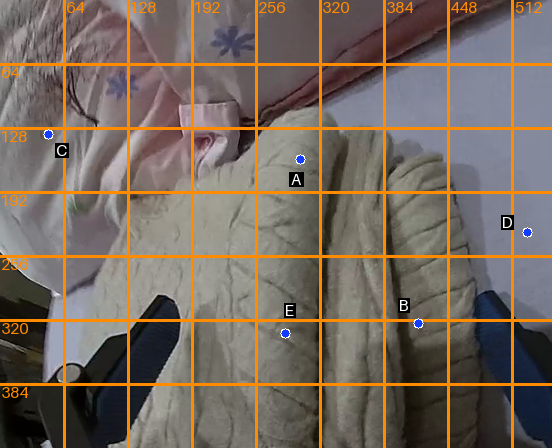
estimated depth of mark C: 26.3cm.
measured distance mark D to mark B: 5.2cm.
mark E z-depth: 9.9cm.
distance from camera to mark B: 10.1cm.
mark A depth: 12.5cm.
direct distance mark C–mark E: 28.7cm.
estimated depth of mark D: 10.2cm.
